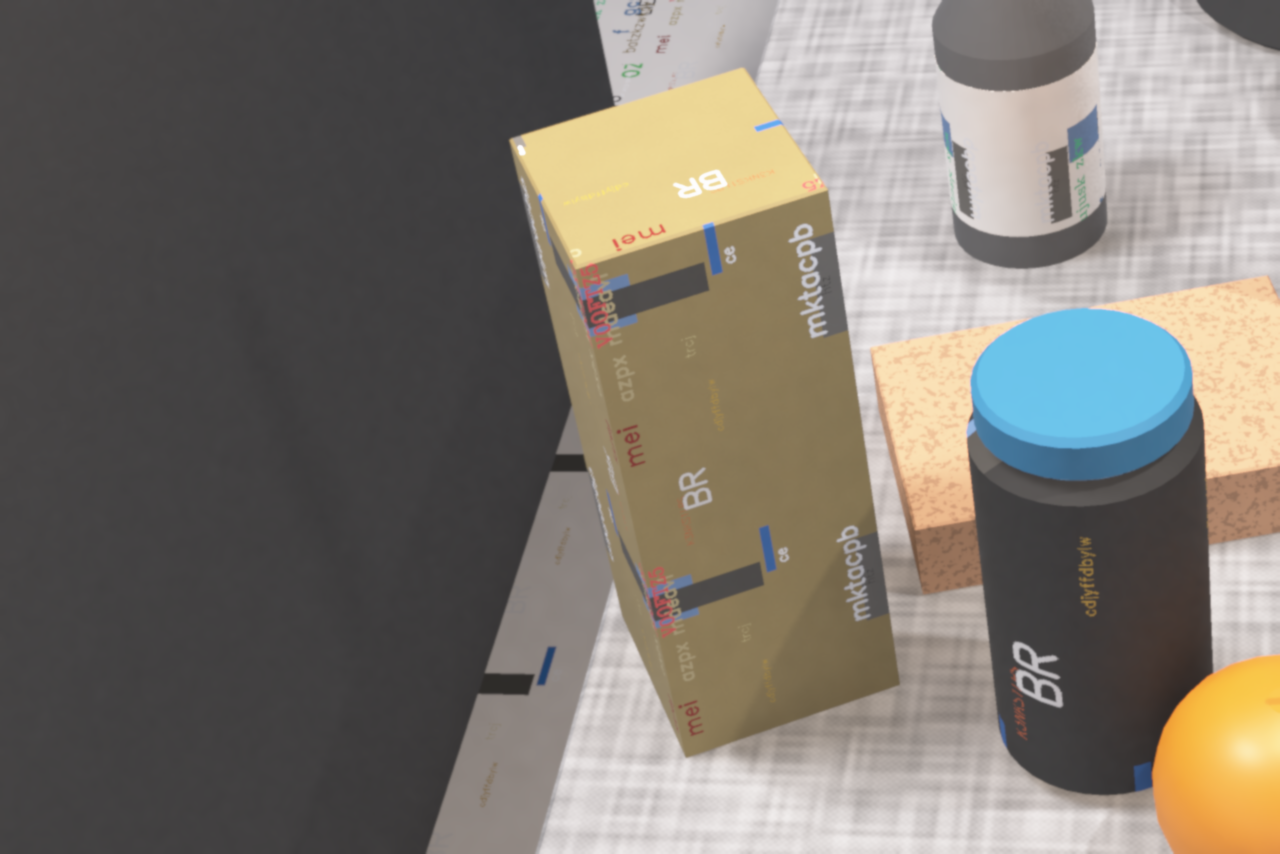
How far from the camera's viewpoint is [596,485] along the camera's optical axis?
0.797m

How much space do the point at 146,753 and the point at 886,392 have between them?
0.522 metres

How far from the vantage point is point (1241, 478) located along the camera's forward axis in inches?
31.96

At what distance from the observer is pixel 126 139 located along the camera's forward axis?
4.016 feet

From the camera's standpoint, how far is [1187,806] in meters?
0.685

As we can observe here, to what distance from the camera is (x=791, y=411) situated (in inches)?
28.58

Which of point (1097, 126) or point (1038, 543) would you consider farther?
point (1097, 126)

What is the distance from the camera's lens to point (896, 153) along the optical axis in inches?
40.62

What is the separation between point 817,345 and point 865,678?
132 millimetres

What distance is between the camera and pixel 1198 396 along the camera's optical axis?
2.758 feet

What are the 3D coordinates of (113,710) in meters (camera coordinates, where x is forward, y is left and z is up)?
(1.208, 0.248, -0.134)

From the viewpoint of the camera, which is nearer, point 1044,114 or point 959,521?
point 959,521

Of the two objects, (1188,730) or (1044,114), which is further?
(1044,114)

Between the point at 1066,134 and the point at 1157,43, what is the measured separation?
0.159 meters

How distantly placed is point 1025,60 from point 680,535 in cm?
25.8

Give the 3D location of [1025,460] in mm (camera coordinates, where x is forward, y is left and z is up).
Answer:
(678, -102, -9)

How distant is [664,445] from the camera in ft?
2.361
